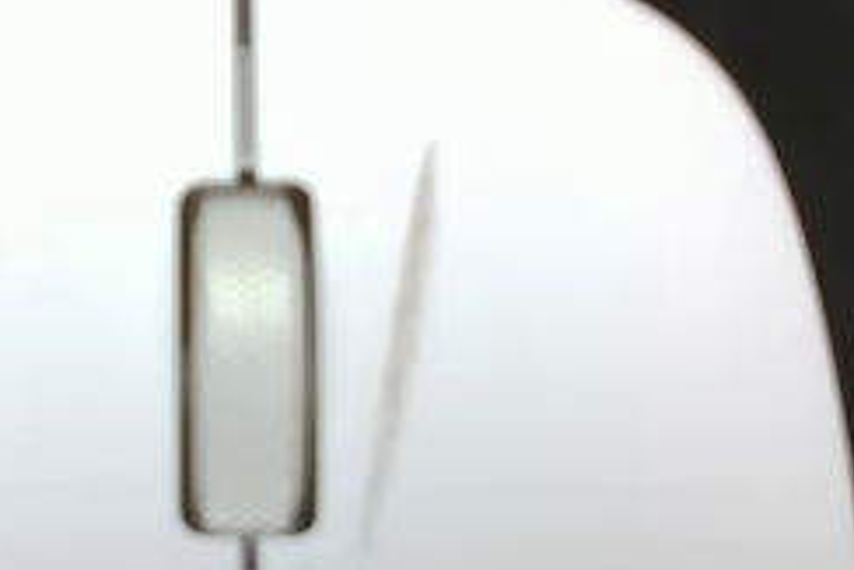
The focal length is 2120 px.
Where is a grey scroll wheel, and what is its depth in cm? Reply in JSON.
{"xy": [250, 271], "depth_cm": 9.9}
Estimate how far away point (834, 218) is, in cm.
12.1
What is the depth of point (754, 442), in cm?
10.0
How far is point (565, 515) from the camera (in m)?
0.098
